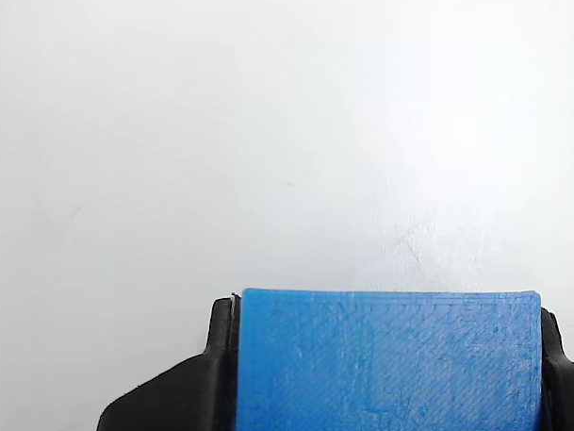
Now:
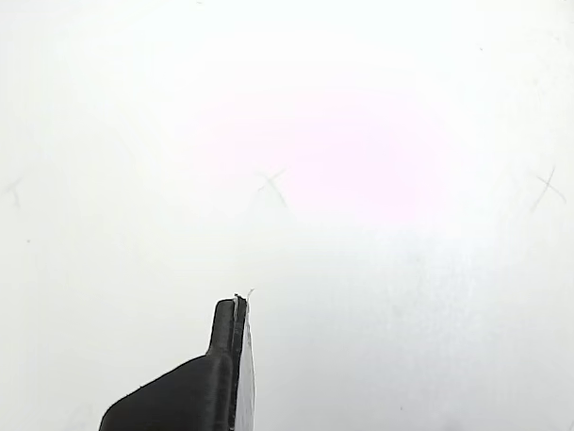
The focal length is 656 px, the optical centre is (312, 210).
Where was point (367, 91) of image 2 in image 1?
out of view
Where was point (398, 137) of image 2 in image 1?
out of view
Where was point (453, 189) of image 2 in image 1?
out of view
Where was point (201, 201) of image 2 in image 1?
out of view
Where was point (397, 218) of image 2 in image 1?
out of view
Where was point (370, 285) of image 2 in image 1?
out of view
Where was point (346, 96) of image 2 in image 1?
out of view
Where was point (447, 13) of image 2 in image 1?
out of view
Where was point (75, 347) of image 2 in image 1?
out of view
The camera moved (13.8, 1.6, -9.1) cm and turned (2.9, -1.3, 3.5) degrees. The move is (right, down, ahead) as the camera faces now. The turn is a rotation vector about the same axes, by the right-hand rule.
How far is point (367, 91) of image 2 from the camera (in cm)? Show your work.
In image 1: out of view, so can't triangulate
Depth ≈ 27.3 cm
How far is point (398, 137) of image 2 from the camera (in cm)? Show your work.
In image 1: out of view, so can't triangulate
Depth ≈ 26.6 cm
